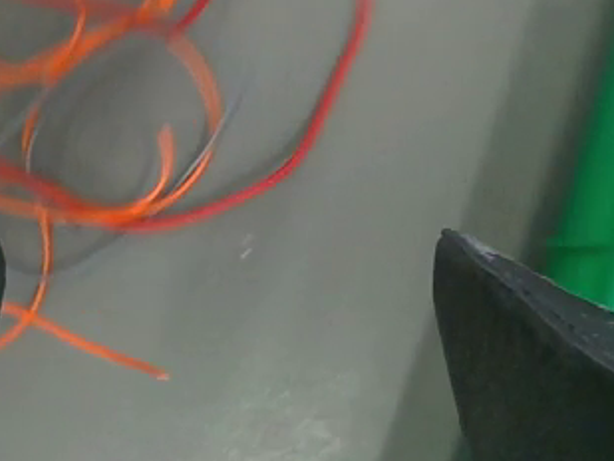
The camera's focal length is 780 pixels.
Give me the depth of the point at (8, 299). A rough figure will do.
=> Roughly 26 cm
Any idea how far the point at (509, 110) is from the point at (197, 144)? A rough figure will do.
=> Roughly 13 cm
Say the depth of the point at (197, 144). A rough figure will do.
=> Roughly 28 cm
